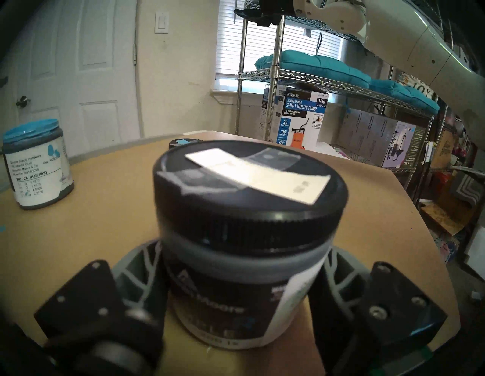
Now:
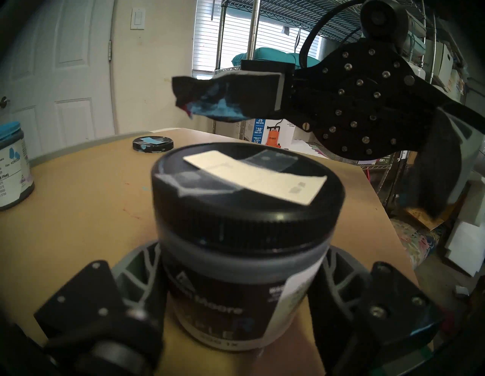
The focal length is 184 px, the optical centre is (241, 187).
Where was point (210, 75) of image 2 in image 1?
[234, 78]
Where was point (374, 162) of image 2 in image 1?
[398, 165]
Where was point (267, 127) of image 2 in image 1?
[291, 129]
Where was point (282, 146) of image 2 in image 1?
[304, 148]
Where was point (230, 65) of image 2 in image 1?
[253, 68]
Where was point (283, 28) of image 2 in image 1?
[305, 30]
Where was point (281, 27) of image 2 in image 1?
[303, 30]
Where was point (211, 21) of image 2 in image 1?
[233, 25]
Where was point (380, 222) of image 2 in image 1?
[417, 225]
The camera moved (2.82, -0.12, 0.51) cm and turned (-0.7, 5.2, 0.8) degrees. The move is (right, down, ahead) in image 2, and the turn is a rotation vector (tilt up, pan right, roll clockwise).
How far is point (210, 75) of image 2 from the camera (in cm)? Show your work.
Match in image 1: (234, 78)
Lens distortion: small
With the camera's turn undone = (234, 78) rotated by (0.7, -5.2, -0.8) degrees = (215, 74)
Parallax in x = 215 - 210 = 5 px, too small to triangulate
Estimated depth ~ 103.7 cm
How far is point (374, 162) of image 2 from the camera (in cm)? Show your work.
Match in image 1: (398, 165)
Lens distortion: too large to triangulate
Estimated depth ~ 113.3 cm
